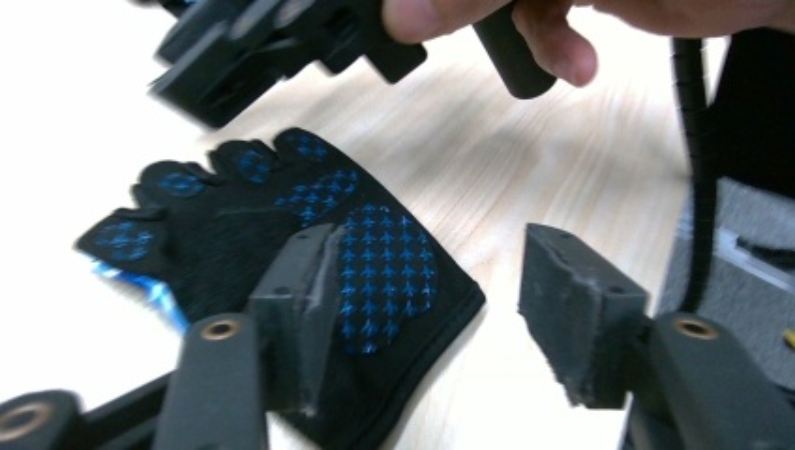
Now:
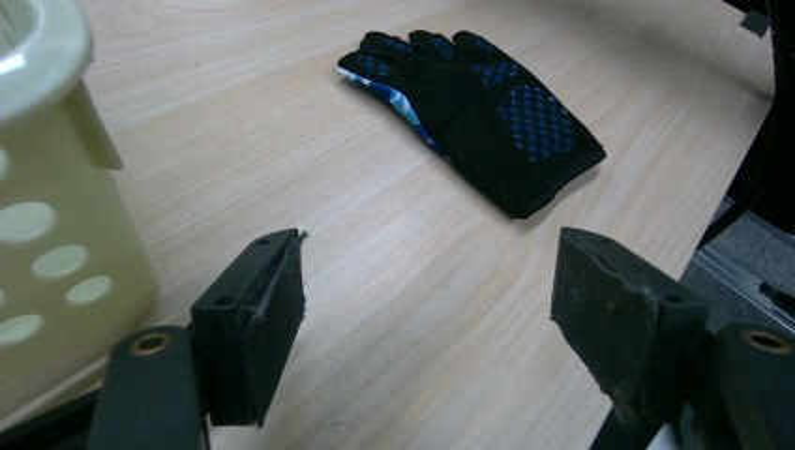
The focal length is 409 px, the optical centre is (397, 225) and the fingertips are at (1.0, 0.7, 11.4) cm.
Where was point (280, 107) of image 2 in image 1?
out of view
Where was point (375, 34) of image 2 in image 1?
[159, 166]
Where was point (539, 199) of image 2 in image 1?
[377, 429]
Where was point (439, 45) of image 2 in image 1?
[247, 165]
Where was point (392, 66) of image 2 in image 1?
[160, 233]
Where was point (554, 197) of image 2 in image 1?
[402, 413]
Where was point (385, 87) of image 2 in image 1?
[138, 279]
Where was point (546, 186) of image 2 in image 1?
[387, 398]
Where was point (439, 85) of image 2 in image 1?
[220, 258]
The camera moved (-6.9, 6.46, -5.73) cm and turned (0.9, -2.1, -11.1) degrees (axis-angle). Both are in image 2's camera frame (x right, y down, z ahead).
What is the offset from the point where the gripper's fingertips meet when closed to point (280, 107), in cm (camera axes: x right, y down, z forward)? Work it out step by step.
In image 1: out of view, so can't triangulate
Depth by eye ≈ 17.6 cm
Right of the camera = (x - centre x) × depth / focal length = (280 - 397) × 17.6 / 409 = -5.0 cm
Down from the camera = (y - centre y) × depth / focal length = (107 - 225) × 17.6 / 409 = -5.1 cm
From the fingertips = (right, down, depth) - fingertips = (-5.0, -5.1, 17.6) - (1.0, 0.7, 11.4) = (-6.0, -5.8, 6.2) cm
Between the fingers? no
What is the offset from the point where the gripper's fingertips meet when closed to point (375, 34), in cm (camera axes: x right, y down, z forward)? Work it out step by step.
In image 1: (159, 166)
Lens distortion: small
Without the rotation = (159, 166) rotated by (-0.9, 2.1, 11.1) degrees = (194, 131)
Parallax in x = 194 - 375 = -181 px
Pixels from centre = 194 - 397 = -203 px
Depth = (focal length × move right - pixels from centre × move ahead) / parallax = (409 × (-6.9) - (-203) × (-5.73)) / (-181) = (-2822.1 - 1163.19) / (-181) = -3985.29 / (-181) = 22.0 cm
Right of the camera = (x - centre x) × depth / focal length = (375 - 397) × 22.0 / 409 = -1.2 cm
Down from the camera = (y - centre y) × depth / focal length = (34 - 225) × 22.0 / 409 = -10.3 cm
From the fingertips = (right, down, depth) - fingertips = (-1.2, -10.3, 22.0) - (1.0, 0.7, 11.4) = (-2.2, -11.0, 10.6) cm
Between the fingers? no
